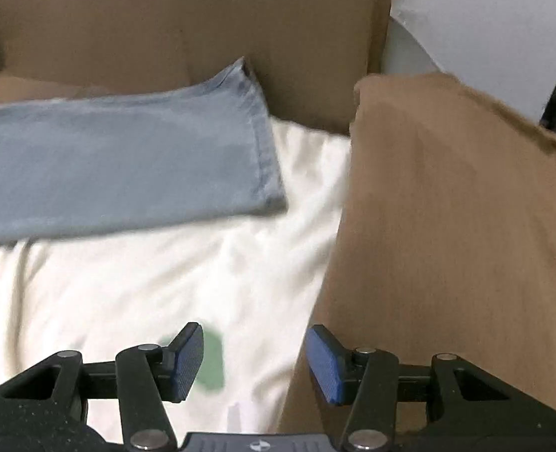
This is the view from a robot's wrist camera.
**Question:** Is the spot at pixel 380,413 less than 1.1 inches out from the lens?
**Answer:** no

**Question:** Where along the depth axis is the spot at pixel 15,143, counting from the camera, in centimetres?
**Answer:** around 35.9 centimetres

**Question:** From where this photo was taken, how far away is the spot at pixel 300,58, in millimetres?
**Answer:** around 355 millimetres

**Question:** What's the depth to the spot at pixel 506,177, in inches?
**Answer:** around 8.3 inches

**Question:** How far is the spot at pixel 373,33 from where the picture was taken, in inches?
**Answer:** around 12.4 inches

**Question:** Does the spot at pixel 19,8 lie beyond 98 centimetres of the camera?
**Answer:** no

